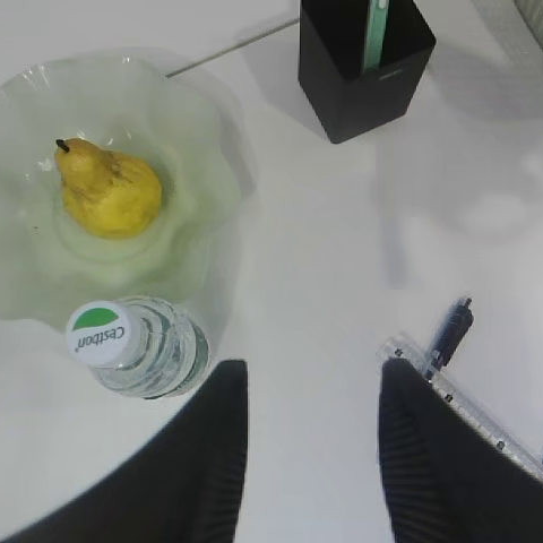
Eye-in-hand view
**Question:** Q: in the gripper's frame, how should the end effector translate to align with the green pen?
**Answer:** right: 48mm, up: 72mm

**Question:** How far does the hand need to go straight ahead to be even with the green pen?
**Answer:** 362mm

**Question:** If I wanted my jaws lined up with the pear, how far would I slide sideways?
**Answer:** left: 142mm

